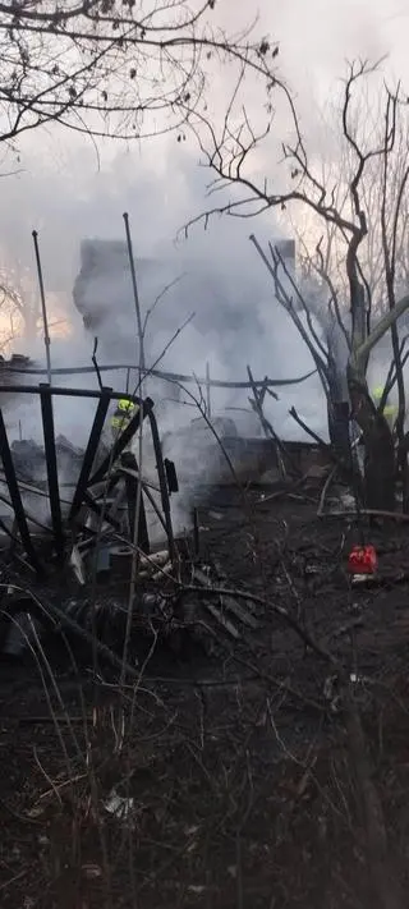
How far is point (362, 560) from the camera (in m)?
5.562
